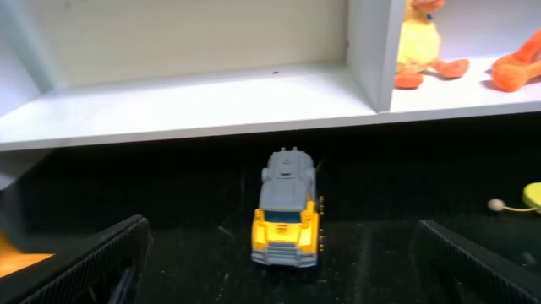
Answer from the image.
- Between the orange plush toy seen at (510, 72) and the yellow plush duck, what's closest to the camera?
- The orange plush toy
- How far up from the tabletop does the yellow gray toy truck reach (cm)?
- Approximately 7.4cm
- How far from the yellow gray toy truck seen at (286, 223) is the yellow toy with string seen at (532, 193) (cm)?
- Approximately 27.3cm
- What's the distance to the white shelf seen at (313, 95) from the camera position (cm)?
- Approximately 34.9cm
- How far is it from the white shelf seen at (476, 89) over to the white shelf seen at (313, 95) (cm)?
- Approximately 17.9cm
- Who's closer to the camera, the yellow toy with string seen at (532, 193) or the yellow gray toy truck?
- The yellow gray toy truck
